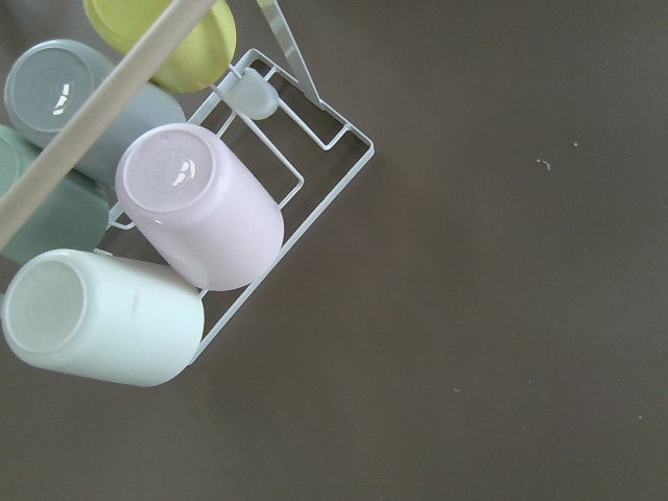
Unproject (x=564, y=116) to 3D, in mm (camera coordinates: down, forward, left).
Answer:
(-102, 363, -172)

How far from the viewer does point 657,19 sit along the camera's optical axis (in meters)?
0.362

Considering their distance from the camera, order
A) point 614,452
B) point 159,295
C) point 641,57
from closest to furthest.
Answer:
point 159,295 → point 614,452 → point 641,57

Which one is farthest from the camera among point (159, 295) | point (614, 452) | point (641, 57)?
point (641, 57)

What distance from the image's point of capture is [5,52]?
44.1 centimetres

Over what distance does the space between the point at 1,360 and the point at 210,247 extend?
0.281 metres

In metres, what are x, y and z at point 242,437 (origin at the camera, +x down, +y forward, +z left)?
(0.140, 0.367, 0.069)

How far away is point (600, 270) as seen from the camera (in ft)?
1.135

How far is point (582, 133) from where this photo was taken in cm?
36.0

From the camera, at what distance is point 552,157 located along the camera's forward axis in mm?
360

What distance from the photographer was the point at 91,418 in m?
0.385

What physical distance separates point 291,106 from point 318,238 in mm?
110

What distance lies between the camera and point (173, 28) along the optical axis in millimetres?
224

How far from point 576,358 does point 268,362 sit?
0.223 metres

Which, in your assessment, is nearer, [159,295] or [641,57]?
[159,295]

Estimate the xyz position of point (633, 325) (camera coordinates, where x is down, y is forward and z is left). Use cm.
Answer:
(5.0, 33.9, -20.9)

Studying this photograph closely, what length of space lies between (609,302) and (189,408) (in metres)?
0.320

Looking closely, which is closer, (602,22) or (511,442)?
(511,442)

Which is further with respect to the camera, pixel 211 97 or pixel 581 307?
pixel 211 97

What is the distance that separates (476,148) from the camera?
14.53 inches

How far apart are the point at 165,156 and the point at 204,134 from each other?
0.069 ft

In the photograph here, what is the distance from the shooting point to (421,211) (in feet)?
1.211

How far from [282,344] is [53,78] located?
227mm
